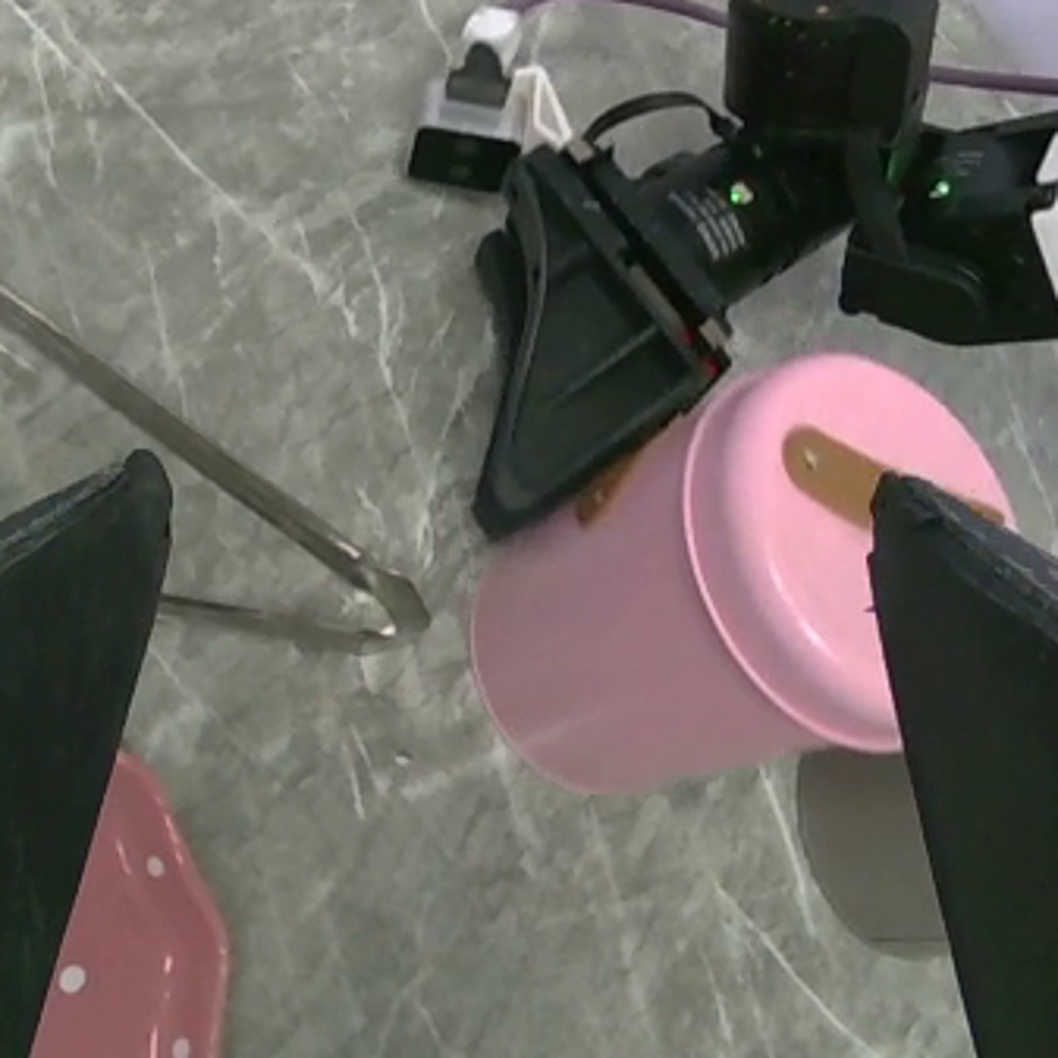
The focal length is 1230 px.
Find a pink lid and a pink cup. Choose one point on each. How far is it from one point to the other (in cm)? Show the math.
Pink lid: pixel (780, 563), depth ~ 30.6 cm
Pink cup: pixel (676, 638), depth ~ 33.4 cm
Gap in the image plane ~ 3.4 cm
Depth gap = 33.4 - 30.6 = 2.8 cm
Straight-line distance = sqrt(gap in the image plane**2 + depth gap**2) = sqrt(3.4**2 + 2.8**2) = 4.4 cm
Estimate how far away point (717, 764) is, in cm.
36.2
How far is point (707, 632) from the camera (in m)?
0.320
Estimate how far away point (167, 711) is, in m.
0.376
